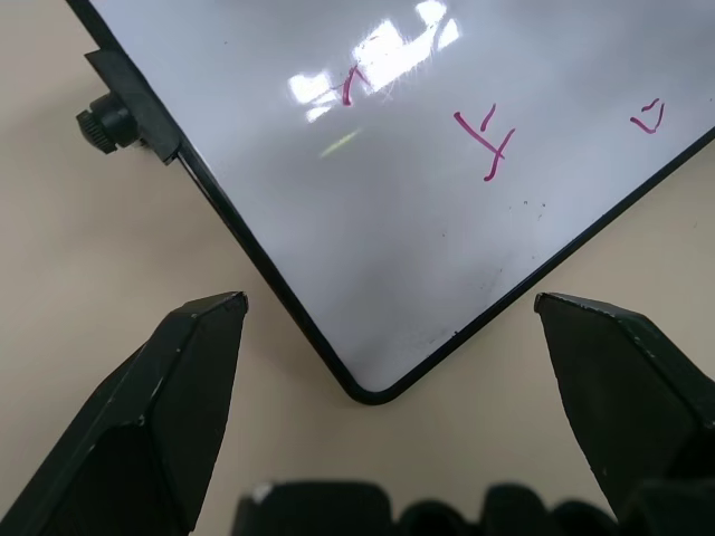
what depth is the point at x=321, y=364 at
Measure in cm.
14.7 cm
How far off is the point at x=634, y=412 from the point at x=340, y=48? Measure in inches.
4.9 in
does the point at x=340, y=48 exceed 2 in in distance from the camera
yep
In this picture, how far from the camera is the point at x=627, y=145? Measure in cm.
16.8 cm
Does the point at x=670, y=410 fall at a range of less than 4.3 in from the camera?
yep
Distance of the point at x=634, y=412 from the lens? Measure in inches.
2.7 in
